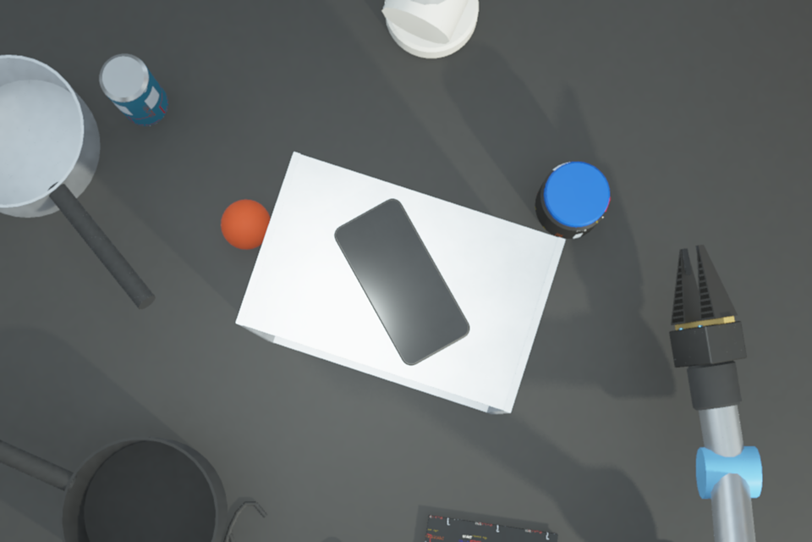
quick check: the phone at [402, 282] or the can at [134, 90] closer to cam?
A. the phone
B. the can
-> A.
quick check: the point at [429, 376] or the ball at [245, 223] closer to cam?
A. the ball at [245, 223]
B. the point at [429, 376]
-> B.
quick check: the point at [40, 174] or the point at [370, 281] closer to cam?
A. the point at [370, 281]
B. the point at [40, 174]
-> A.
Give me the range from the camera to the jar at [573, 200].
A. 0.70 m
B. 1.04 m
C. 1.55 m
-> C.
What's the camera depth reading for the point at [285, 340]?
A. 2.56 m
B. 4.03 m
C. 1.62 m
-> C.
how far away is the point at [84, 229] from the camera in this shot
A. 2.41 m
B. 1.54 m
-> B.
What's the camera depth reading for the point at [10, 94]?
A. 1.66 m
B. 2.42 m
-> A.
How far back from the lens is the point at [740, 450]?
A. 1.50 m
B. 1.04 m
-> A.
